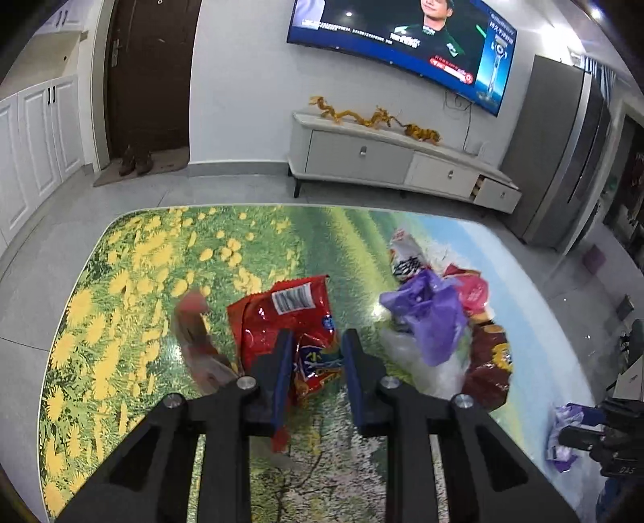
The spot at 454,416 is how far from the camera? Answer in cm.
It's roughly 6.0 cm from the lens.
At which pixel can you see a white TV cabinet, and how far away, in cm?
387,161, 119.2 cm
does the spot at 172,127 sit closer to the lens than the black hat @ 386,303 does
This photo doesn't show any black hat.
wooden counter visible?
No
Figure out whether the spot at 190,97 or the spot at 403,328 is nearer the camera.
The spot at 403,328 is closer to the camera.
